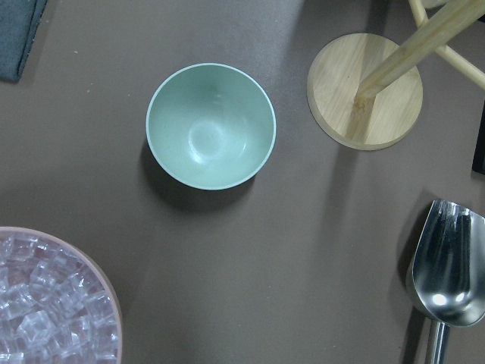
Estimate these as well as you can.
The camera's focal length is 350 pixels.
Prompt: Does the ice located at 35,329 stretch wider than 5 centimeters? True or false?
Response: False.

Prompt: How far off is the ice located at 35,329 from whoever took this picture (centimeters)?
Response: 32.0 centimeters.

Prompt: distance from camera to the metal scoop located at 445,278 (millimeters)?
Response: 403 millimeters.

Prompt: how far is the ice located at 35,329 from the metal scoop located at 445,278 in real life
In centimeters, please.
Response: 43.1 centimeters.

